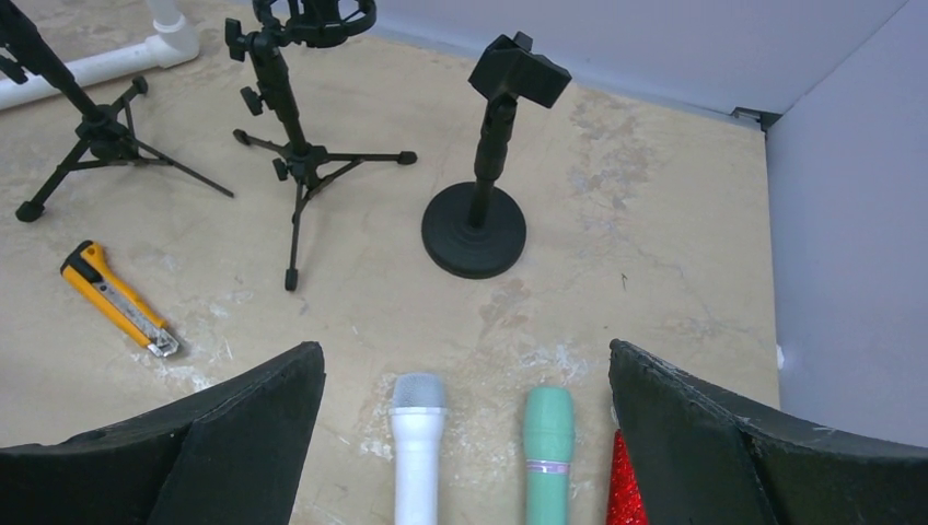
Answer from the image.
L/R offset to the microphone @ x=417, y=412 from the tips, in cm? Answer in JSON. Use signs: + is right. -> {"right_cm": -4.2}
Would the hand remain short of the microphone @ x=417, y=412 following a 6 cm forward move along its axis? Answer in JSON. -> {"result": true}
